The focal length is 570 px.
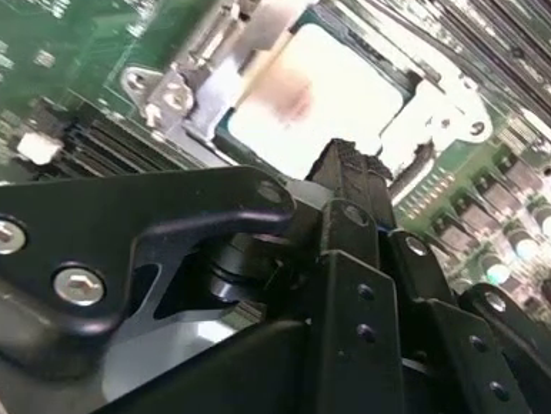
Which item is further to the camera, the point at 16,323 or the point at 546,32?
the point at 546,32

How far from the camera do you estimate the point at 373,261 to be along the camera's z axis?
108 millimetres

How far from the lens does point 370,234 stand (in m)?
0.117

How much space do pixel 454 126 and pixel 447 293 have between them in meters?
0.083

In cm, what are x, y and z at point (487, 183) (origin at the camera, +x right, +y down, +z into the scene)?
(7.2, -0.8, 18.8)

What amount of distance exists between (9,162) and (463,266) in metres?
0.164

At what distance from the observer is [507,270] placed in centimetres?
20.0

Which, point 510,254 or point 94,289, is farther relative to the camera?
point 510,254

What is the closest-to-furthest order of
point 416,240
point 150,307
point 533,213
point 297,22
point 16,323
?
1. point 16,323
2. point 150,307
3. point 416,240
4. point 297,22
5. point 533,213

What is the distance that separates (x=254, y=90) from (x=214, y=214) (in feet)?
0.266

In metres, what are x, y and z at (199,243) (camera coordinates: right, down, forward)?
(-0.014, 0.007, 0.103)

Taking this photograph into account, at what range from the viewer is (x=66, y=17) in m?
0.169

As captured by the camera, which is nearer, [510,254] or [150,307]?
[150,307]

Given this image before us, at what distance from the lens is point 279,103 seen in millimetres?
171

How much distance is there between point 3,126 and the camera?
0.610ft

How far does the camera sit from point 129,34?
17.0cm

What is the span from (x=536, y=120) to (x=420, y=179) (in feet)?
0.137

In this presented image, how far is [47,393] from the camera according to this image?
0.223 feet

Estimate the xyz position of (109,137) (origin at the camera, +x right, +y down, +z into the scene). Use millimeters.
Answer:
(-52, -22, 183)

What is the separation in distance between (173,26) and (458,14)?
8.4 centimetres

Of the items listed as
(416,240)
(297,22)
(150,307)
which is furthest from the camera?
(297,22)

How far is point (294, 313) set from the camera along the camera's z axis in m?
0.098

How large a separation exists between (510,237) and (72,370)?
17.1 centimetres
